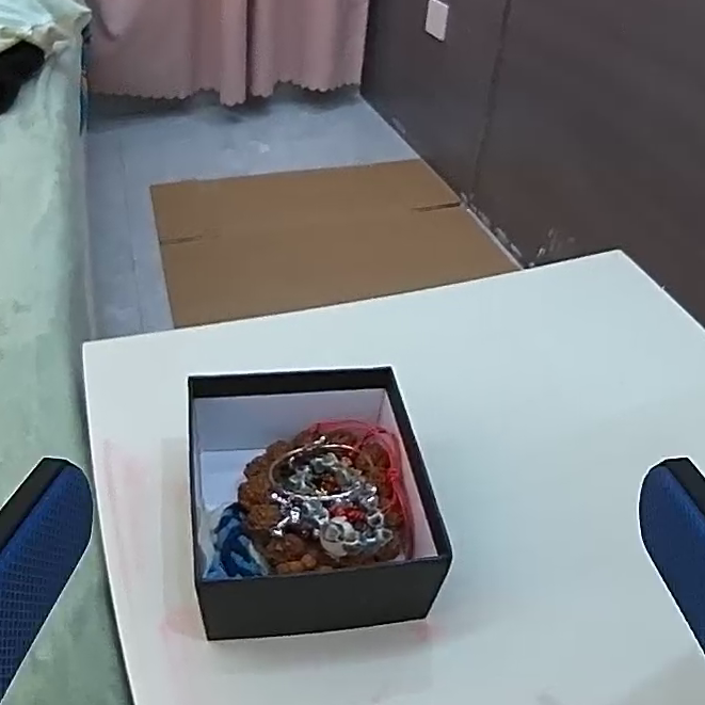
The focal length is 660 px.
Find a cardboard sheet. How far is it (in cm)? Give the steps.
Position in the image: (300, 239)
Endpoints: (162, 257), (467, 213)
Span in the image = sqrt((467 - 162)^2 + (257 - 213)^2) = 308 px
True span ≈ 67.1 cm
Distance from the camera = focal length * true span / span in the image = 660 * 67.1 / 308 = 143.8 cm
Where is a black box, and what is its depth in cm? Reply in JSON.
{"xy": [240, 417], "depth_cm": 33.5}
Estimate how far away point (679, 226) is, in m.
0.90
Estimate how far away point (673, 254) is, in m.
0.92
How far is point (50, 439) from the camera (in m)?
0.35
